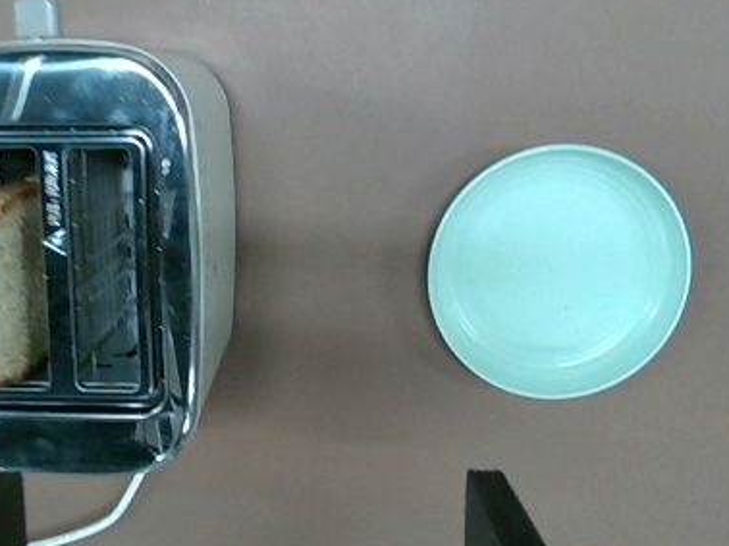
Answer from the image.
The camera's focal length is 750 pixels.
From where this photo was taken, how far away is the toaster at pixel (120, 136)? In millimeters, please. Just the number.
398
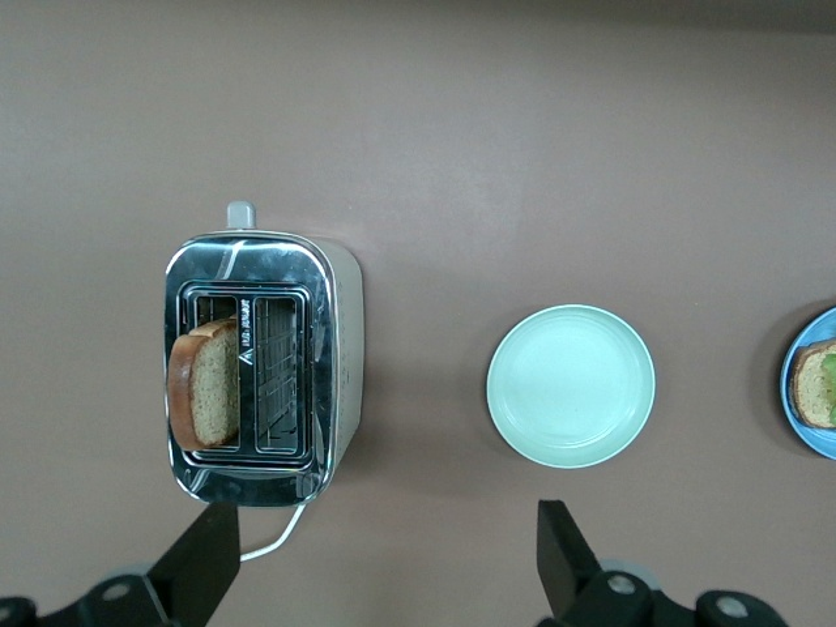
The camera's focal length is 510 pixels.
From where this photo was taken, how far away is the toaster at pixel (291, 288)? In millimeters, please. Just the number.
432
